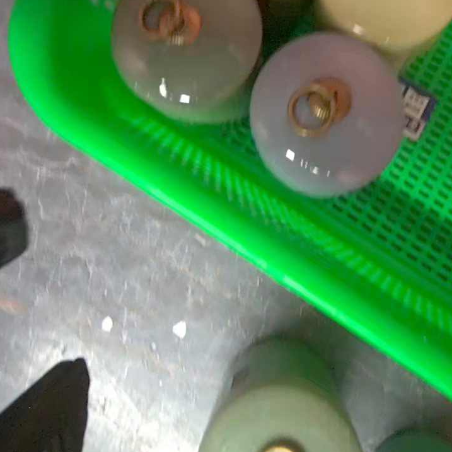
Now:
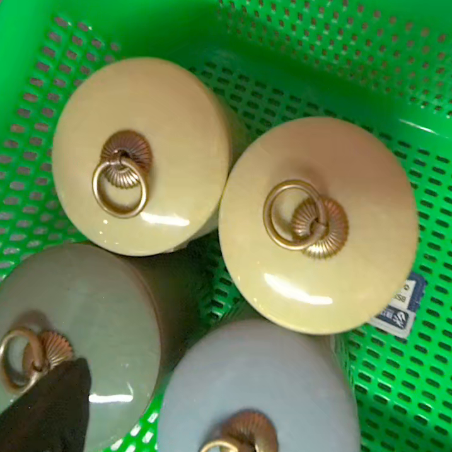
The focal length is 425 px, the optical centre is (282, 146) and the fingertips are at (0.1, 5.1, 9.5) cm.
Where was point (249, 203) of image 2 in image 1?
out of view
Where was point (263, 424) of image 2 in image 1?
[341, 87]
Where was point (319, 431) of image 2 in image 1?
[376, 107]
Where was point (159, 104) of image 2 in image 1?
out of view
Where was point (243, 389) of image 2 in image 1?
[329, 64]
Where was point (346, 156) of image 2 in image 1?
out of view
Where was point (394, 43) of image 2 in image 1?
out of view
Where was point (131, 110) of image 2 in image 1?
out of view
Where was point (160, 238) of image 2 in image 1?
out of view
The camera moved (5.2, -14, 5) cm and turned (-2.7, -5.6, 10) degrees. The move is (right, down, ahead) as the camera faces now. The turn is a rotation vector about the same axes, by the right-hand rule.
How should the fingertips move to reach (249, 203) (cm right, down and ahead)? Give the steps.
Same point in image 1: out of view, so can't triangulate
Estimated depth ≈ 17.3 cm
Right of the camera = (x - centre x) × depth / focal length = (249 - 282) × 17.3 / 425 = -1.3 cm
Down from the camera = (y - centre y) × depth / focal length = (203 - 146) × 17.3 / 425 = 2.3 cm
From the fingertips = (right, down, depth) - fingertips = (-1.3, 2.3, 17.3) - (0.1, 5.1, 9.5) = (-1.4, -2.8, 7.8) cm
Is that point where the fingertips would close? no
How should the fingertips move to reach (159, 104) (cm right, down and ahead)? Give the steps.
Same point in image 1: out of view, so can't triangulate
Estimated depth ≈ 18.0 cm
Right of the camera ≈ -5.2 cm
Down from the camera ≈ -1.6 cm
From the fingertips = (right, down, depth) - fingertips = (-5.2, -1.6, 18.0) - (0.1, 5.1, 9.5) = (-5.3, -6.7, 8.5) cm
Is that point where the fingertips would close? no
